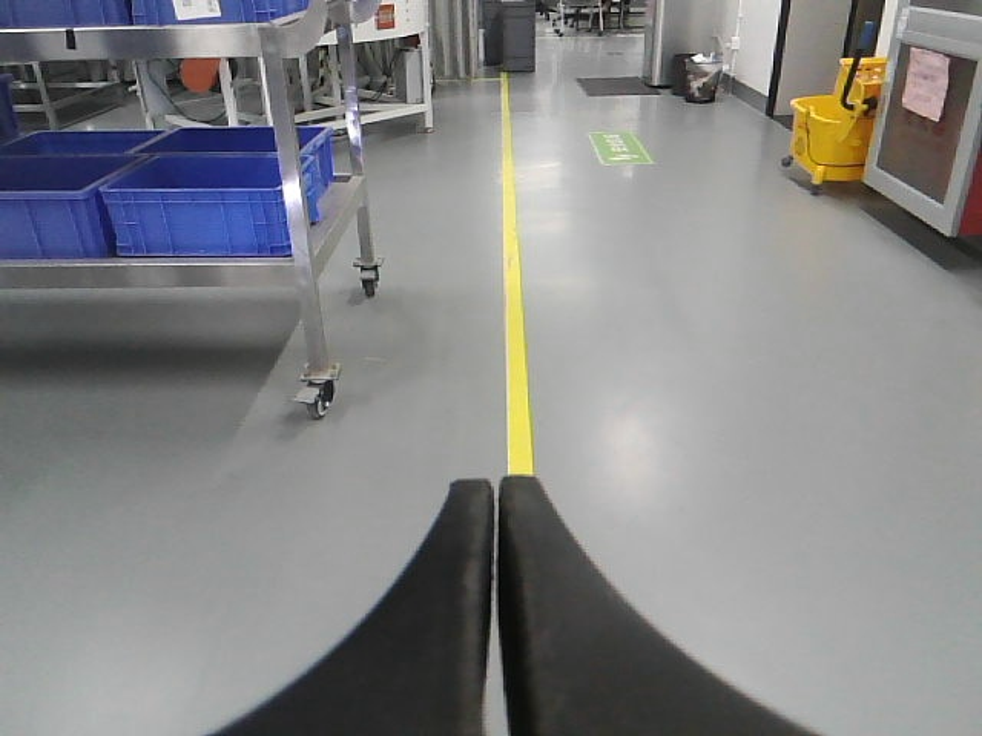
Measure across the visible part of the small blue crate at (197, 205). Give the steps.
True size: about 39.9 cm
Endpoints: (108, 205), (284, 205)
Apparent size = 284 - 108 = 176 px
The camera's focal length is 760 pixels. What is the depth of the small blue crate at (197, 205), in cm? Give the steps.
Distance from the camera = focal length * true size / apparent size = 760 * 39.9 / 176 = 172.3 cm
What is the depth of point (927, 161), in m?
2.718
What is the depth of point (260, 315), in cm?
241.3
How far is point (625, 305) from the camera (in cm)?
239.7
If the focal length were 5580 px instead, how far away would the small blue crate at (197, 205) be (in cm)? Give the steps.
Distance from the camera = focal length * true size / apparent size = 5580 * 39.9 / 176 = 1265.0 cm
